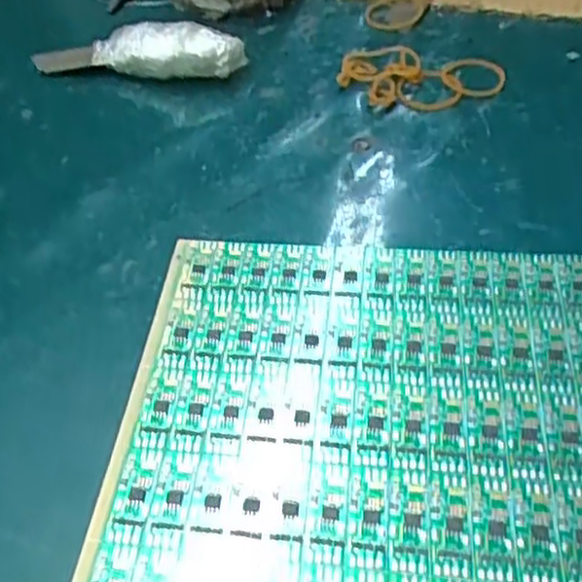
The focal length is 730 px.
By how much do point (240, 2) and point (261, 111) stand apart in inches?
3.73

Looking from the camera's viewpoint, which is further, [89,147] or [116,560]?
[89,147]

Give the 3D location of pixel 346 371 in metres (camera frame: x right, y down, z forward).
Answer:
(0.019, 0.028, 0.253)

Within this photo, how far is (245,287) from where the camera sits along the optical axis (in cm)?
28.2

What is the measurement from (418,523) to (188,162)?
7.78 inches

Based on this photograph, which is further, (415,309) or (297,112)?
(297,112)

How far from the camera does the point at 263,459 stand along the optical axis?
230 millimetres

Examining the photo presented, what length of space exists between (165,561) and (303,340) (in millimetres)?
91

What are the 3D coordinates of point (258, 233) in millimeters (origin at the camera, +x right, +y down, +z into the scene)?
(-14, -24, 302)

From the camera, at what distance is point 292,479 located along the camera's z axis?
22.5 cm

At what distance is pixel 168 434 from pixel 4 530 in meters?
0.057

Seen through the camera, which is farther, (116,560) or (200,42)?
(200,42)

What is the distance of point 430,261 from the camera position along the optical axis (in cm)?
28.5

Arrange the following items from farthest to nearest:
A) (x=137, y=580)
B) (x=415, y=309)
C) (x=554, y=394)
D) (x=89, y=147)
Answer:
1. (x=89, y=147)
2. (x=415, y=309)
3. (x=554, y=394)
4. (x=137, y=580)

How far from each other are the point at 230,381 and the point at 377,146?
142 mm

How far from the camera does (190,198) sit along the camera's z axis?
32.2 centimetres

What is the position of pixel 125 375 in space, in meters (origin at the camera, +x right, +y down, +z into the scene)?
(-0.060, 0.030, 0.260)

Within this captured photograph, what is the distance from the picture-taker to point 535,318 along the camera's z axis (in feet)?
0.866

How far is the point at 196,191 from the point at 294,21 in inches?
6.14

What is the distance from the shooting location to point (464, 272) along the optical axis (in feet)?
0.920

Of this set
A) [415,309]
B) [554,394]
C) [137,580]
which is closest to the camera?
[137,580]

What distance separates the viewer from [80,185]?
0.328 meters

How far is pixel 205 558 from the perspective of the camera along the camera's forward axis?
0.210 m
